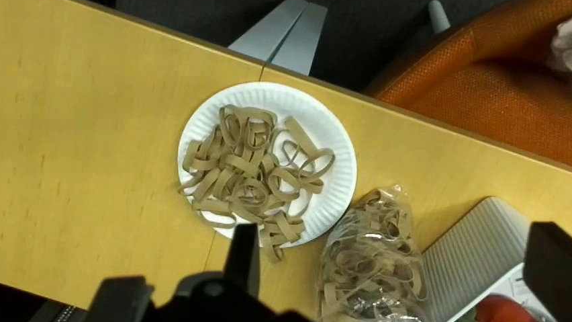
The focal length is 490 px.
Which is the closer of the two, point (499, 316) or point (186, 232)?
point (499, 316)

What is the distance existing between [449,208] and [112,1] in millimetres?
1104

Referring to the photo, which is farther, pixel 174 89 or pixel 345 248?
pixel 174 89

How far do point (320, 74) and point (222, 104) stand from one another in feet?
2.588

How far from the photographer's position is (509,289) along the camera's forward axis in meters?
0.649

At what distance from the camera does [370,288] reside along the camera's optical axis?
48.8cm

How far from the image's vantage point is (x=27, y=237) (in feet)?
2.393

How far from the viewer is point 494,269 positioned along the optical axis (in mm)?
499

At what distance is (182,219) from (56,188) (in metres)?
0.179

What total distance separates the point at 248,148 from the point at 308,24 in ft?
1.633

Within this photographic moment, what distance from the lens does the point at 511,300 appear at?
0.633 meters

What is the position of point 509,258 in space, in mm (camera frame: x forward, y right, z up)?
(491, 229, -100)

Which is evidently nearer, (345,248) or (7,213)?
(345,248)

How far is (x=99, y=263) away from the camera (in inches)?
28.76

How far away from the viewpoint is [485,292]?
48.8 cm

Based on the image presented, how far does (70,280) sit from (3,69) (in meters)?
0.317

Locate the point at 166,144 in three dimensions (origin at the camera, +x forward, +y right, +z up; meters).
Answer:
(0.643, -0.153, 0.021)

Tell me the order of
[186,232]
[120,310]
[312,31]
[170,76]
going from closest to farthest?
1. [120,310]
2. [170,76]
3. [186,232]
4. [312,31]

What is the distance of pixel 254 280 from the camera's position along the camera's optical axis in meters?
0.132

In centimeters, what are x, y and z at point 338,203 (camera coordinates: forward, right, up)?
(63.4, 6.9, -5.5)

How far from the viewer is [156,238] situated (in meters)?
0.701

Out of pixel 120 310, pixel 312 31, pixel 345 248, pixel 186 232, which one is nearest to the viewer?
pixel 120 310
